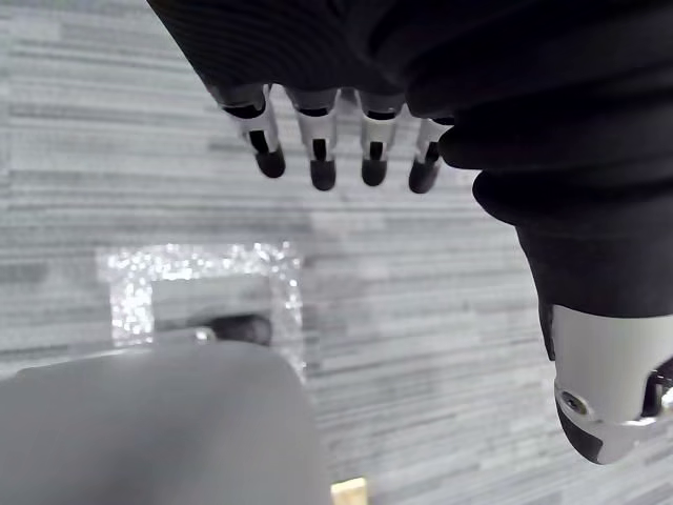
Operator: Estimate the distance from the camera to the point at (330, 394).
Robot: 63.5cm
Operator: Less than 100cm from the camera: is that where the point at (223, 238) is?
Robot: yes
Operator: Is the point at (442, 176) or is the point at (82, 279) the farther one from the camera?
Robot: the point at (442, 176)
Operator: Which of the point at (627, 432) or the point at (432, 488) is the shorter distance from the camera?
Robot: the point at (627, 432)
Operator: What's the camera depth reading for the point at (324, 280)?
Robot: 64.6cm
